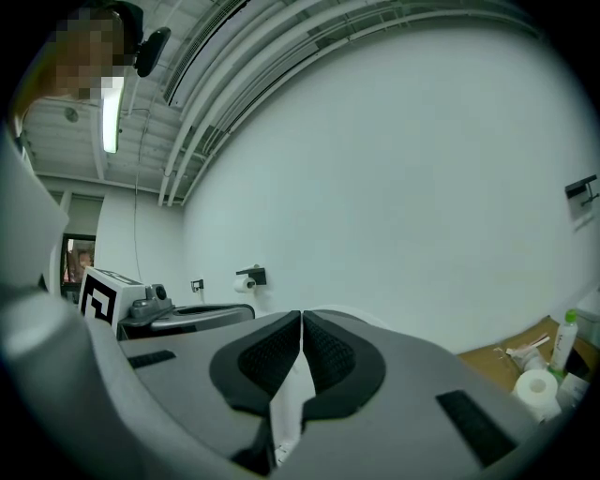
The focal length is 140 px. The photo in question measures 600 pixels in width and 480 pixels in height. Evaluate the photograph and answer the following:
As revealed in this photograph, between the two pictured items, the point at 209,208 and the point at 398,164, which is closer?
the point at 398,164

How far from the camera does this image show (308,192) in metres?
0.633

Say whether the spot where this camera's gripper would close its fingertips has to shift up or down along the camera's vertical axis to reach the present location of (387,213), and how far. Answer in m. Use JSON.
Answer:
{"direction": "up", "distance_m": 0.148}

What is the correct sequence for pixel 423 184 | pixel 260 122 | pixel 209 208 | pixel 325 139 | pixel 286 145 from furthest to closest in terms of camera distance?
pixel 209 208, pixel 260 122, pixel 286 145, pixel 325 139, pixel 423 184

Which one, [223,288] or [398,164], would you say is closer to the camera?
[398,164]

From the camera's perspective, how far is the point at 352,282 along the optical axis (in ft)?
1.625

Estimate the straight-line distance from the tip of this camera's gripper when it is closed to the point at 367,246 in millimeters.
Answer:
443

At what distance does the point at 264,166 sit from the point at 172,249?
232.8 cm

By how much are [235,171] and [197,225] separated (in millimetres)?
999

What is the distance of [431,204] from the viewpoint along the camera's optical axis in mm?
356

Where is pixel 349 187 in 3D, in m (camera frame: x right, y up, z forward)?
(0.189, 0.209, 0.525)

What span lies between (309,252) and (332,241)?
11.4 centimetres

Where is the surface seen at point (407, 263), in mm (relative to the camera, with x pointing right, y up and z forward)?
(345, -76, 395)

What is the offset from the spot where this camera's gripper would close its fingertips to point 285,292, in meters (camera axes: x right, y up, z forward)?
(-0.073, -0.207, 0.568)

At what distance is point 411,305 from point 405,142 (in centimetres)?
58.9

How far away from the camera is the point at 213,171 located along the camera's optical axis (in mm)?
1402

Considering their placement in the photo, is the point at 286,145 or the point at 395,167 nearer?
the point at 395,167

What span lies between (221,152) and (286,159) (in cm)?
116.3

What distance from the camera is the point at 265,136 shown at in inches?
34.39

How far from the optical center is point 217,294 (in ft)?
3.678

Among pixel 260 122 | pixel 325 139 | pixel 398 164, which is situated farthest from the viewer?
pixel 260 122

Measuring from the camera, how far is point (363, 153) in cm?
49.4

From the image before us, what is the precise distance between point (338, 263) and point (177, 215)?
116.01 inches

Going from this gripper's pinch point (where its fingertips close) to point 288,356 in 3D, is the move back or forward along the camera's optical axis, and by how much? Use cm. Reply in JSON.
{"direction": "back", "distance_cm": 2.5}

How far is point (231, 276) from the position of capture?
0.983 m

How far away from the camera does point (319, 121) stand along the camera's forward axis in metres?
0.624

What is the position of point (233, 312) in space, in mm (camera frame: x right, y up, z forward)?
(-70, -74, 129)
